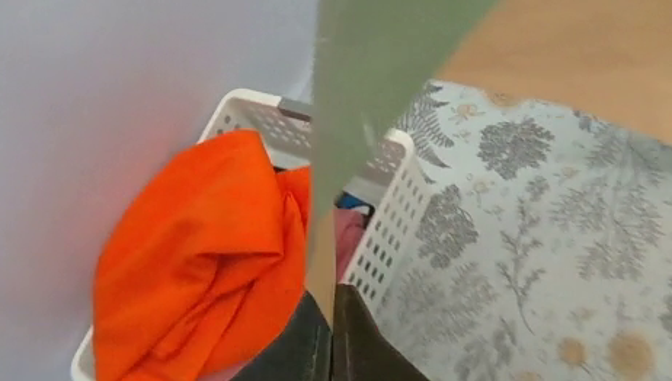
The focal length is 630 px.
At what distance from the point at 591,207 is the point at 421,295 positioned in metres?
0.152

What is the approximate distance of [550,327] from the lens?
45.8cm

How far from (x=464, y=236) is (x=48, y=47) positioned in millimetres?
349

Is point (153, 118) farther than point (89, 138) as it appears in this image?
Yes

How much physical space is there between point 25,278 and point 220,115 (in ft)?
0.714

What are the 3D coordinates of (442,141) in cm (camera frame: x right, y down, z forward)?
(9.7, -4.4, 57.0)

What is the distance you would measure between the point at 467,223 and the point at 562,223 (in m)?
0.076

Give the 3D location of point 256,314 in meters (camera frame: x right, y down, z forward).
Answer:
(-0.057, 0.090, 0.448)

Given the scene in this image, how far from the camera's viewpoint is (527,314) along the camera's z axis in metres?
0.470

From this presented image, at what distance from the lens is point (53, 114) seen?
46.6 cm

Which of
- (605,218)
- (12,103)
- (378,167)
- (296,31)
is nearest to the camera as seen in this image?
(12,103)

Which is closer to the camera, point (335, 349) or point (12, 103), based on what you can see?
point (335, 349)

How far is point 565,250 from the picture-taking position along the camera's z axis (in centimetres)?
47.9

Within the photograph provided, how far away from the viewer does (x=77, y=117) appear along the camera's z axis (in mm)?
482

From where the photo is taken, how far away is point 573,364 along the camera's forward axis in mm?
440

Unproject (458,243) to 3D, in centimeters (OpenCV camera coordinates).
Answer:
(10.3, 4.5, 52.0)

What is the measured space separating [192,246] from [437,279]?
7.86 inches

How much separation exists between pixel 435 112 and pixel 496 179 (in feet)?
0.315

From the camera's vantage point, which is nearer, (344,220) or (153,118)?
(344,220)

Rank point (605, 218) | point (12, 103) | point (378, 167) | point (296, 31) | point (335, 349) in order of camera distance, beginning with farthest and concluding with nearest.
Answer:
point (296, 31) > point (378, 167) > point (605, 218) > point (12, 103) > point (335, 349)

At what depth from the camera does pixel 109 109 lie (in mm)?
502

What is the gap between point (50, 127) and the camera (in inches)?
18.36

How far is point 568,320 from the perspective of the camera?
45.6cm
